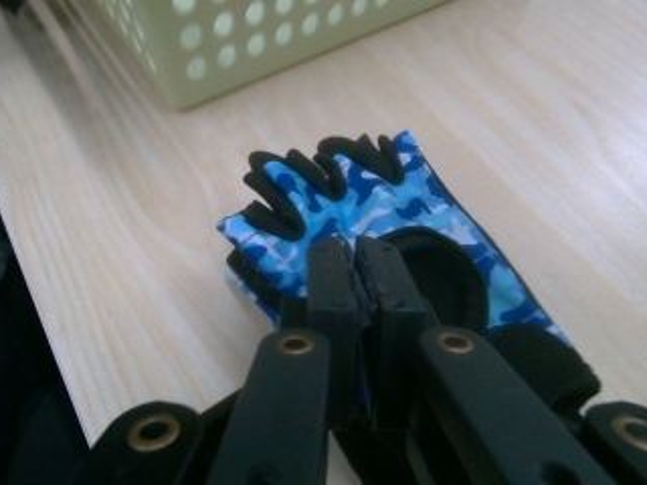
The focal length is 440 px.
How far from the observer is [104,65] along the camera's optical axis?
0.215m

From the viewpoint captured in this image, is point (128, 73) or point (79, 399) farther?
point (128, 73)

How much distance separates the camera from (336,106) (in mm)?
214

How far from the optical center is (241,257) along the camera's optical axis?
14.8 cm

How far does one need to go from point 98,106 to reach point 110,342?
0.116m

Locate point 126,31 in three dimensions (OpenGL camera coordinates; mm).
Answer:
(-91, 97, -198)

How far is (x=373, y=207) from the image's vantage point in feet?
0.510

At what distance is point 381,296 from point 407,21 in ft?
0.723

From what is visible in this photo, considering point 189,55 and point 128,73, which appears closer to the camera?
point 189,55

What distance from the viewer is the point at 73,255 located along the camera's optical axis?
0.165m

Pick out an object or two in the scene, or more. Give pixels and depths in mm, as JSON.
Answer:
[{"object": "blue camouflage fingerless glove", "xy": [364, 197], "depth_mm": 159}, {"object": "pale yellow perforated basket", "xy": [233, 49], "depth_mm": 191}]

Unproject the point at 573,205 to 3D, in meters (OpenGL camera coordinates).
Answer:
(0.110, 0.016, -0.197)

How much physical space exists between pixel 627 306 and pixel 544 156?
7.5 cm

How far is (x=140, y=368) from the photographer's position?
0.483 feet

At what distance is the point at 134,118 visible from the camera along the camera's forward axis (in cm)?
20.0

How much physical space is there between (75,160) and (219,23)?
0.279 feet

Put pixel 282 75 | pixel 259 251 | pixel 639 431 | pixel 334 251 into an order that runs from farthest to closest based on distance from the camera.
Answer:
1. pixel 282 75
2. pixel 259 251
3. pixel 334 251
4. pixel 639 431

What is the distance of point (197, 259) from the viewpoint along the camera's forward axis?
0.169 metres
